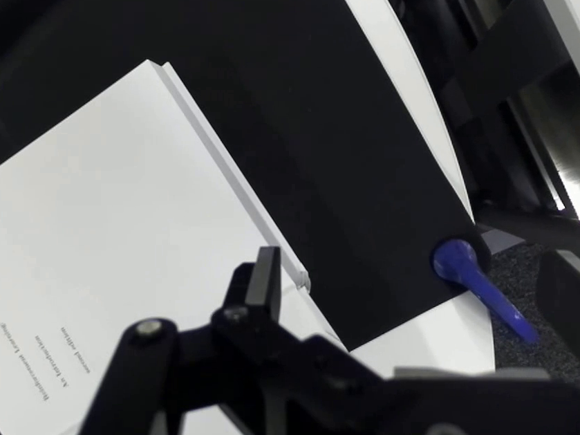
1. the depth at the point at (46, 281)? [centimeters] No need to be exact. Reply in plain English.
34 centimeters, roughly.
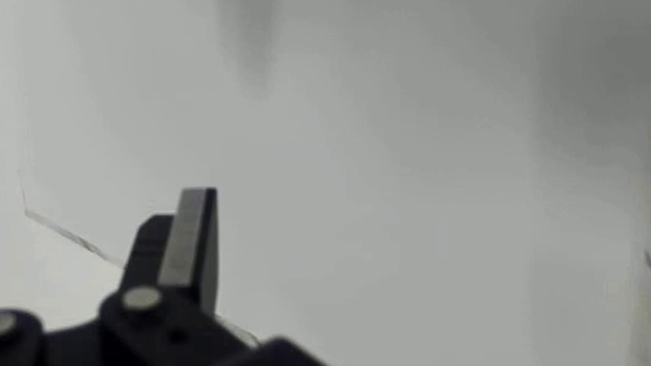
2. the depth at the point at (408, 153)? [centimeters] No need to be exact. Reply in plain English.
21 centimeters, roughly.
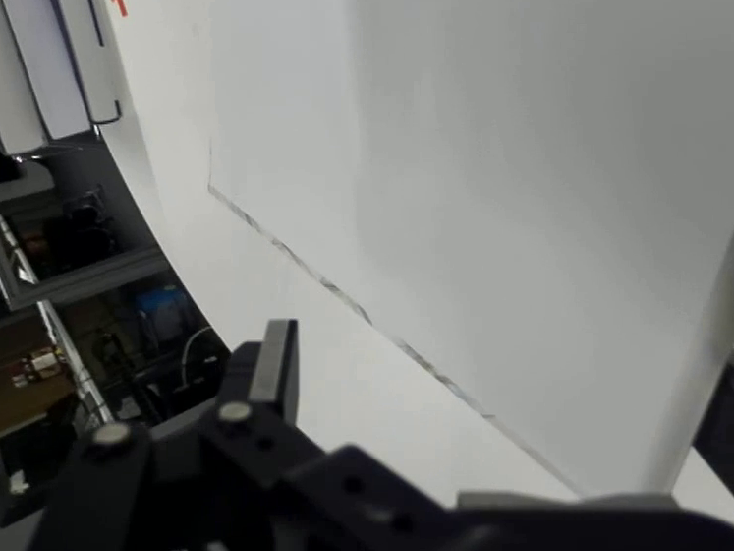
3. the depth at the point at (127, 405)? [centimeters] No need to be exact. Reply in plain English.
370 centimeters, roughly.
